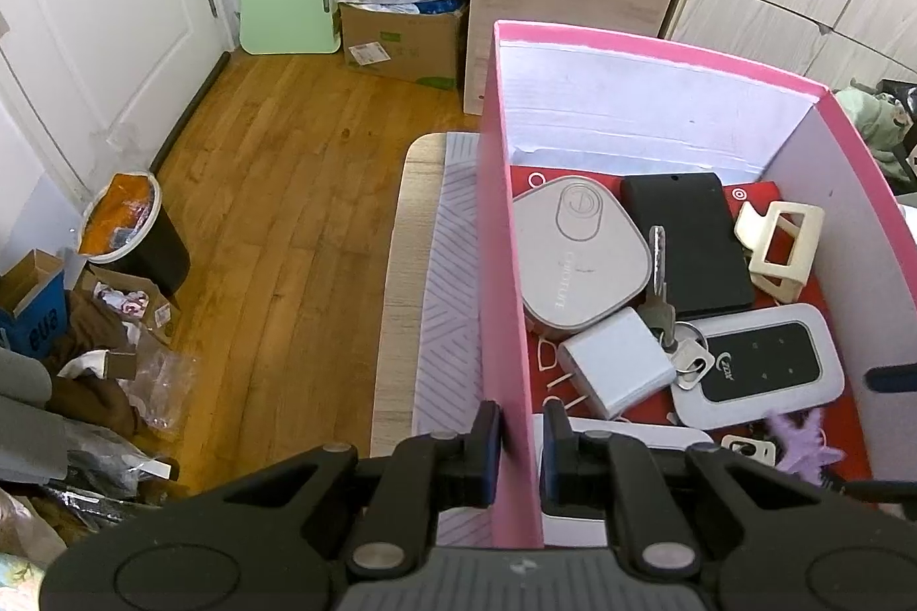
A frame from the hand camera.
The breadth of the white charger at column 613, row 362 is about 1.8 inches.
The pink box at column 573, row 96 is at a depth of 10.0 inches.
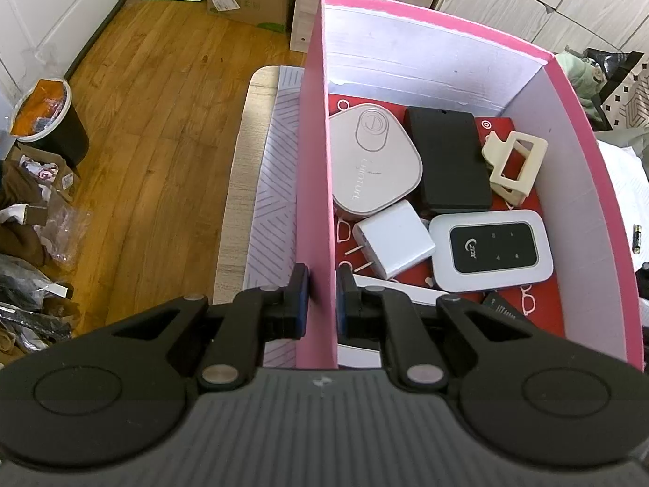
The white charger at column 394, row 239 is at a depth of 8.9 inches.
